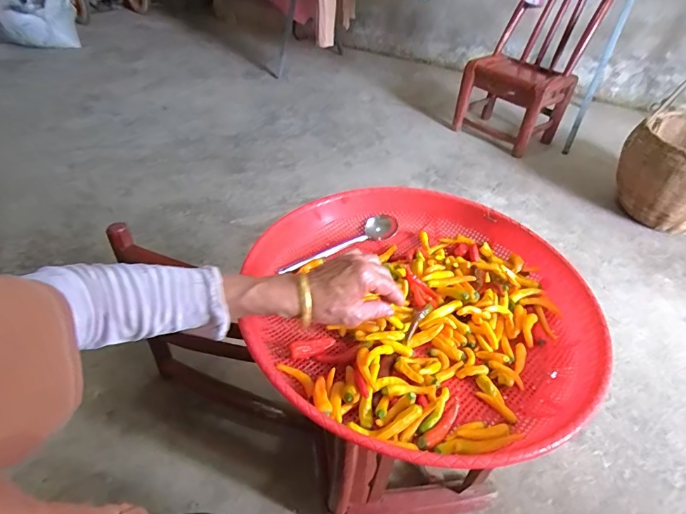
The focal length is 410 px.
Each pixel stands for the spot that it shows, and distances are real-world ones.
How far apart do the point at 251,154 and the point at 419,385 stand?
1.440 meters

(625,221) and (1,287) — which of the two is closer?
(1,287)

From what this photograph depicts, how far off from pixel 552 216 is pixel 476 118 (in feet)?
2.419

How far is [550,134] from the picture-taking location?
187.8 centimetres

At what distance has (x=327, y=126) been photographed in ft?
6.489

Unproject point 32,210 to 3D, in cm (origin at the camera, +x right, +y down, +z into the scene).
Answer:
(-112.7, -16.9, 149.9)

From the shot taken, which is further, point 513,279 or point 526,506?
point 526,506

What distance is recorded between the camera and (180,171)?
166.7 cm

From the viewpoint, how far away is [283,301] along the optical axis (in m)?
0.410

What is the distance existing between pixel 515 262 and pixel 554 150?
4.952 ft

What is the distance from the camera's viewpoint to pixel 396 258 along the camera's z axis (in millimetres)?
669

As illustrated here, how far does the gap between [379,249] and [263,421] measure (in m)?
0.448

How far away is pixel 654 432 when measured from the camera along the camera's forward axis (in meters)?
0.892

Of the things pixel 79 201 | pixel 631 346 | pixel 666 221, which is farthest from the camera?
pixel 79 201

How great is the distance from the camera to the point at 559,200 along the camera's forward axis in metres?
1.617

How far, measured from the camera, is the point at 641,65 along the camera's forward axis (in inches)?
87.42

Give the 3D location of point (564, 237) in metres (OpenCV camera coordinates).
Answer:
(0.755, -0.067, 1.408)

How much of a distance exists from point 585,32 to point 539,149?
478mm

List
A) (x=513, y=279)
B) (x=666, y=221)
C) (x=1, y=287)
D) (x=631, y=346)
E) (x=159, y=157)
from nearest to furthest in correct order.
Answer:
(x=1, y=287), (x=513, y=279), (x=631, y=346), (x=666, y=221), (x=159, y=157)

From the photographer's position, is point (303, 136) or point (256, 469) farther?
point (303, 136)

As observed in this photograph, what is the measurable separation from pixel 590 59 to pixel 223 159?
6.508ft

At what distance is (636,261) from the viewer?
1324mm

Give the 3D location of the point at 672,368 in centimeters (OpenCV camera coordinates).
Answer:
(81.2, 27.3, 101.8)
